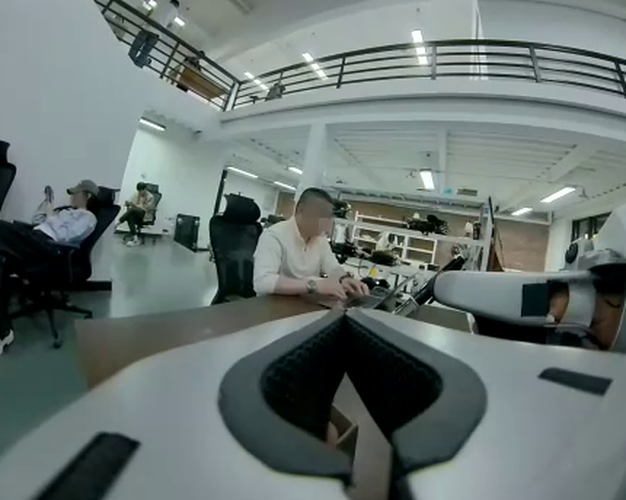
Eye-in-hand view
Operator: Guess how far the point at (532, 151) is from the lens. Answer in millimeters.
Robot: Estimated at 2094 millimeters.
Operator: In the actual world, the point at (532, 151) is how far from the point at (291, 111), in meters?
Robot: About 3.750 meters.
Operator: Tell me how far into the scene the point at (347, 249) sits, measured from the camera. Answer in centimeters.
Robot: The depth is 263.8 centimeters.
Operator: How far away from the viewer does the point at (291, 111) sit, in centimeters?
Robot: Depth: 283.5 centimeters.
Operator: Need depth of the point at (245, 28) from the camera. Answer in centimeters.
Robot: Looks like 370.7 centimeters.
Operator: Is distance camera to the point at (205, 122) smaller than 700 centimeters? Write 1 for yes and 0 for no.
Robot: 1
